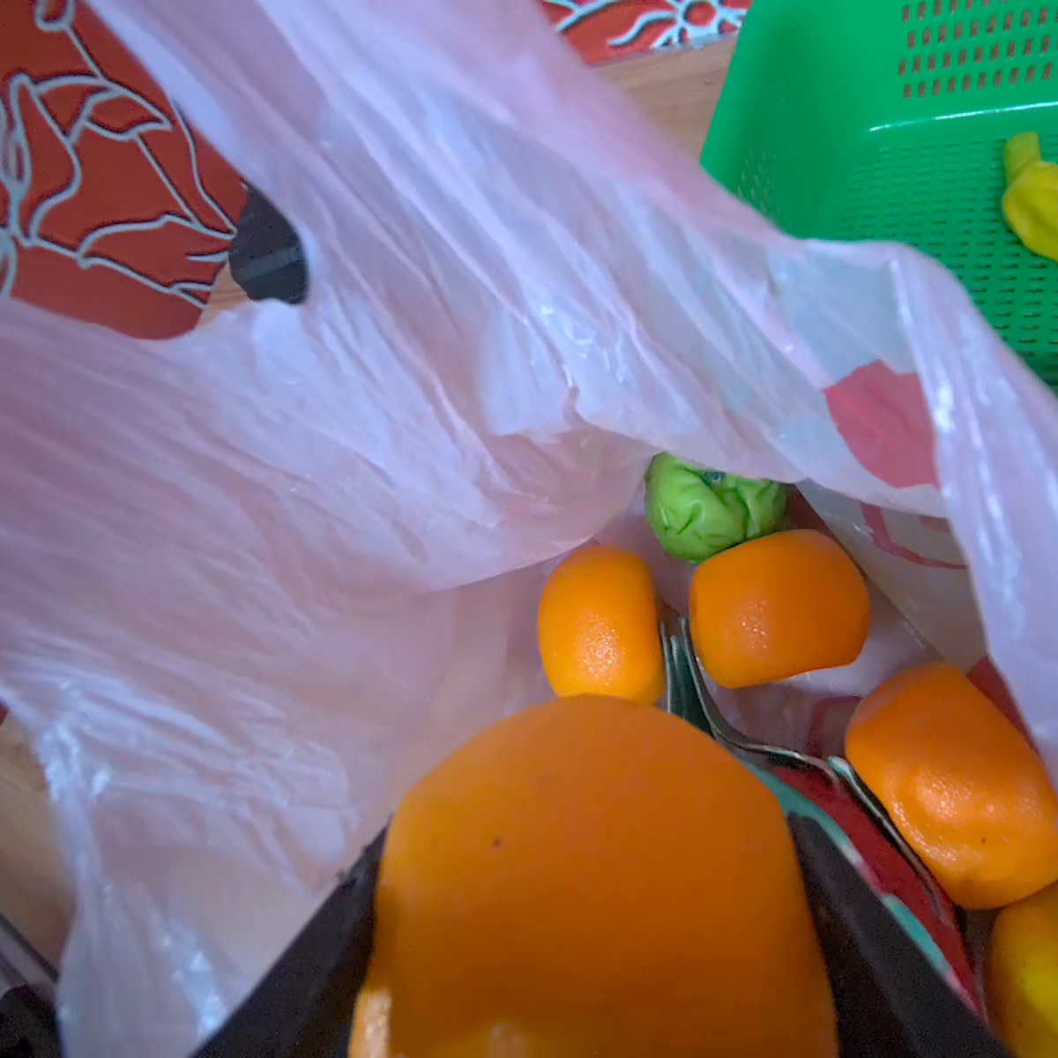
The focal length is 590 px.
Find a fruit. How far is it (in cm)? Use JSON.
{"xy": [776, 605], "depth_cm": 24.8}
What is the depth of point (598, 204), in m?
0.093
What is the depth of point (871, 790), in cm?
21.1
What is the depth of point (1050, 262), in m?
0.293
